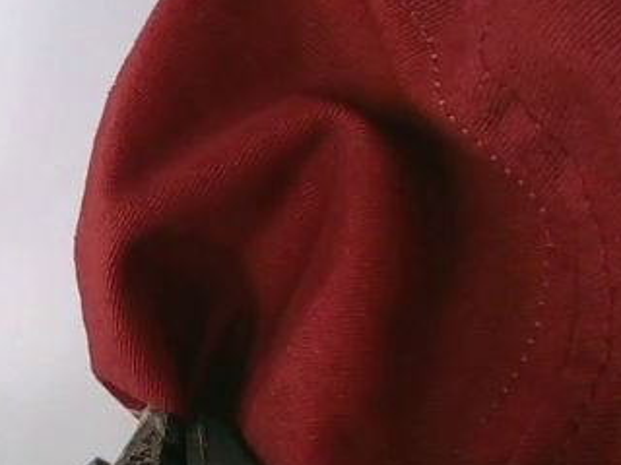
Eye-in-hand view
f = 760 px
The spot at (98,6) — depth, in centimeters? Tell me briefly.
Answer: The estimated depth of the spot at (98,6) from the camera is 70.4 centimeters.
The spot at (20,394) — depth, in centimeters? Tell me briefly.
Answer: The estimated depth of the spot at (20,394) from the camera is 79.2 centimeters.
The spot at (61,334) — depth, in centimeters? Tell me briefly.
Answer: The estimated depth of the spot at (61,334) from the camera is 78.5 centimeters.
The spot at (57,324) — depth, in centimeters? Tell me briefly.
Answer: The estimated depth of the spot at (57,324) from the camera is 78.1 centimeters.
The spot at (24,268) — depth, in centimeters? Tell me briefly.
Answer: The estimated depth of the spot at (24,268) from the camera is 75.4 centimeters.
